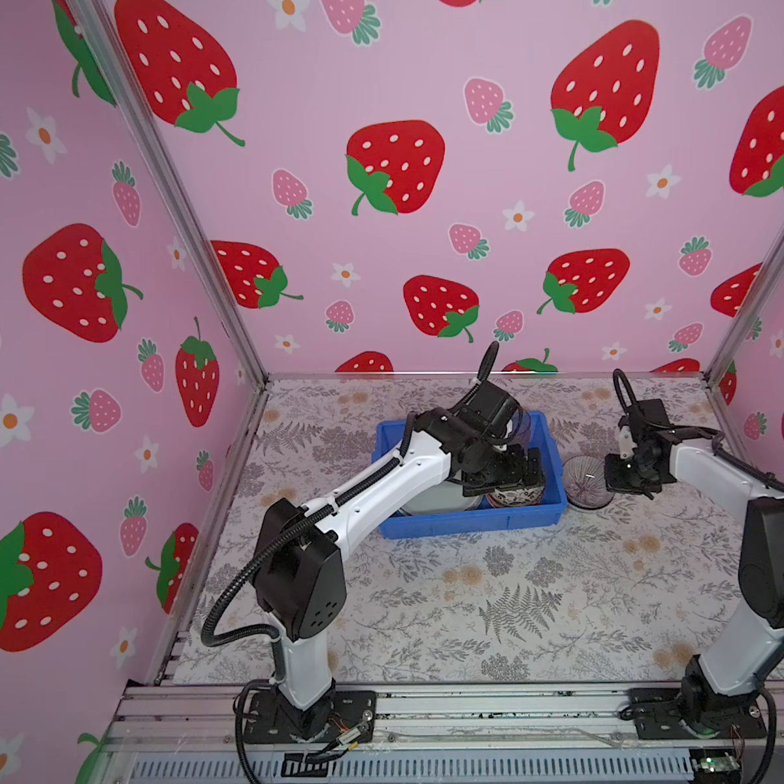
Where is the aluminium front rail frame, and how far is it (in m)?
(153, 733), 0.745 m
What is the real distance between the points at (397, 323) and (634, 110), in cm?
63.9
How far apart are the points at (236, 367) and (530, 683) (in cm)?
96.5
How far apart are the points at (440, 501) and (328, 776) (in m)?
0.469
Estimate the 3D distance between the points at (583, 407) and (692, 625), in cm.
52.8
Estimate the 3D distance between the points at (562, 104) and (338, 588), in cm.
82.9
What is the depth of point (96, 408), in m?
0.722
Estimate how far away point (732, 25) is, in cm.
72.4
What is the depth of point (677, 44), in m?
0.743
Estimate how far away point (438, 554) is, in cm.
93.7
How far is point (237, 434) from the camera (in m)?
1.185
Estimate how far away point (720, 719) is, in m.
0.695
